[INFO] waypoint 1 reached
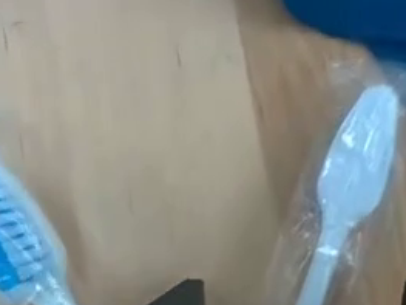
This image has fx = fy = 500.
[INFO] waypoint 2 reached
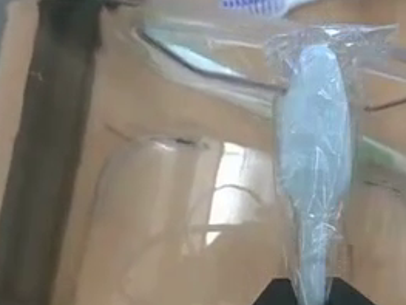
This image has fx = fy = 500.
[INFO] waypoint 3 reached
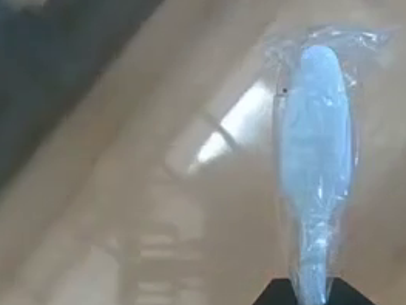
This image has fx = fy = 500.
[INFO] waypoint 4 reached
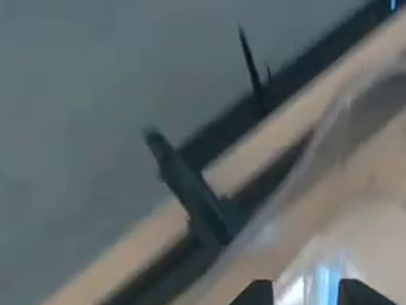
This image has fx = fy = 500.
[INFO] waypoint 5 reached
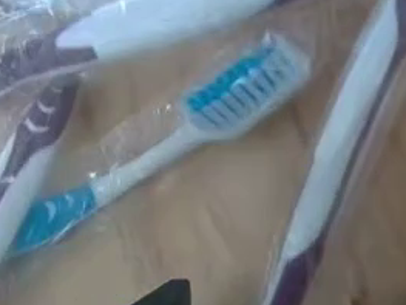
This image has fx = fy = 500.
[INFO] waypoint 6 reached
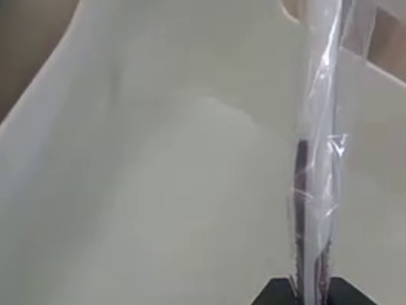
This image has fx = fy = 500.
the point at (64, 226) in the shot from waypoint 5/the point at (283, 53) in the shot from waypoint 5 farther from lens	the point at (64, 226) in the shot from waypoint 5
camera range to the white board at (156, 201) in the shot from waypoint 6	16.7 cm
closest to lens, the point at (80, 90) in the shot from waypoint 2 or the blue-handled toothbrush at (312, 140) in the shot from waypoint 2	the blue-handled toothbrush at (312, 140) in the shot from waypoint 2
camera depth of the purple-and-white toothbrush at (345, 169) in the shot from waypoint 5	11.0 cm
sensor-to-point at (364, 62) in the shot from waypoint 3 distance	16.3 cm
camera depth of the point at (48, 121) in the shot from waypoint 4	138.4 cm
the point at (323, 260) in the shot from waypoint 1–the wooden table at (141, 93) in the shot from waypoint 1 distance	5.6 cm
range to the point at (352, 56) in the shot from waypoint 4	29.3 cm
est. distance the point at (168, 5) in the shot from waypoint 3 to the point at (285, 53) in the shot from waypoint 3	4.1 cm
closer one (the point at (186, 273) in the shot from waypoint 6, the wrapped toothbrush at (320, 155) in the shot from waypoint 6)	the wrapped toothbrush at (320, 155) in the shot from waypoint 6
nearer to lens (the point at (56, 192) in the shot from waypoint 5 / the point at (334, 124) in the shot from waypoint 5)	the point at (334, 124) in the shot from waypoint 5
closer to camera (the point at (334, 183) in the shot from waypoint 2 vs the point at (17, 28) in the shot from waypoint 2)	the point at (334, 183) in the shot from waypoint 2
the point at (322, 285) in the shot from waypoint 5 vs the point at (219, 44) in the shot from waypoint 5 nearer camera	the point at (322, 285) in the shot from waypoint 5
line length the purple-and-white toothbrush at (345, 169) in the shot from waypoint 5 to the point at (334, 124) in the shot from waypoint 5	1.0 cm
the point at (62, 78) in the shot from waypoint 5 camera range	13.8 cm
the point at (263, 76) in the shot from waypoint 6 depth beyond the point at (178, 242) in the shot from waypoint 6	2.9 cm
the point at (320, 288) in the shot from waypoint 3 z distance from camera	9.2 cm
